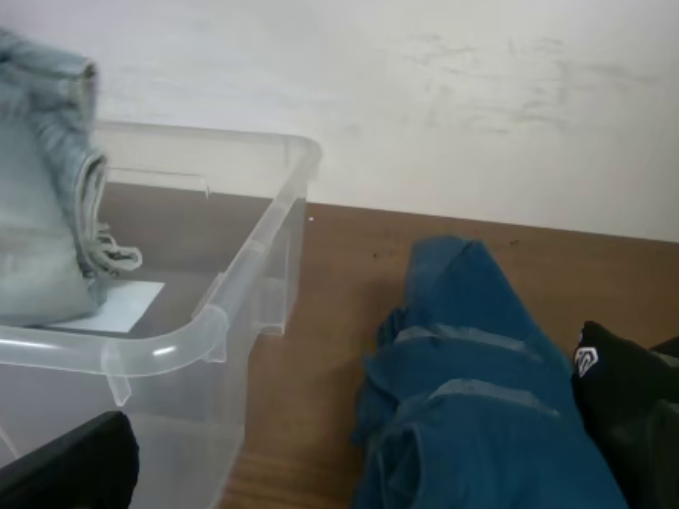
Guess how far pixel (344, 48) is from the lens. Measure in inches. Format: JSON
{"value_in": 21.8}
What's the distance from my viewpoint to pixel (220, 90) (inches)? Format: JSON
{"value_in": 23.7}
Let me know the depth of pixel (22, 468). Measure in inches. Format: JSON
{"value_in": 2.8}
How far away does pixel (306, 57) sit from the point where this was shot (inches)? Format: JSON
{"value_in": 22.3}
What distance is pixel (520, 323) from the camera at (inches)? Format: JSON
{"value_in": 12.8}
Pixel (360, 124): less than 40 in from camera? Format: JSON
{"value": true}
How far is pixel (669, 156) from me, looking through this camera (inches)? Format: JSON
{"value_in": 21.4}
